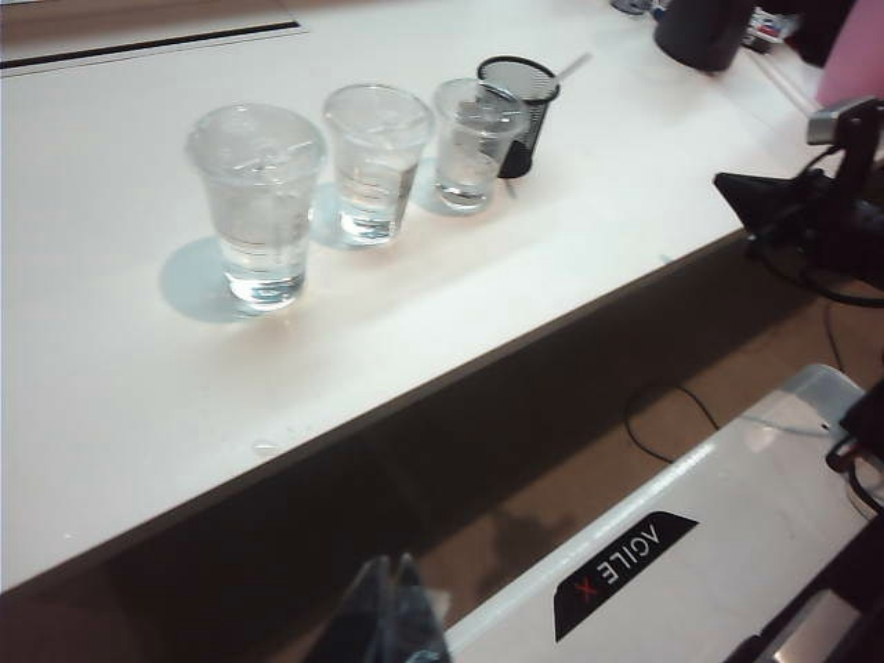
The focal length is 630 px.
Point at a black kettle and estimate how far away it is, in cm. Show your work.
Position in the image: (700, 33)
Endpoints: (655, 35), (742, 35)
Size in pixels = 742 - 655 = 87 px
Real size ≈ 13.1 cm
Depth = focal length * real size / size in pixels = 630 * 13.1 / 87 = 94.9 cm
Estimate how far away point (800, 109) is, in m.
0.97
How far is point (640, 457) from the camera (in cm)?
140.8
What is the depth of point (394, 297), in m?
0.58
